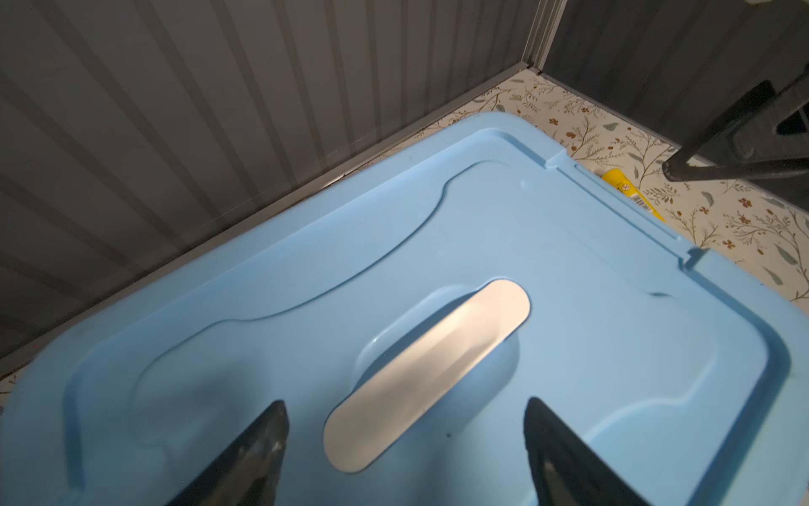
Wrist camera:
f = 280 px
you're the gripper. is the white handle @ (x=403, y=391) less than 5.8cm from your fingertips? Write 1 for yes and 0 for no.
1
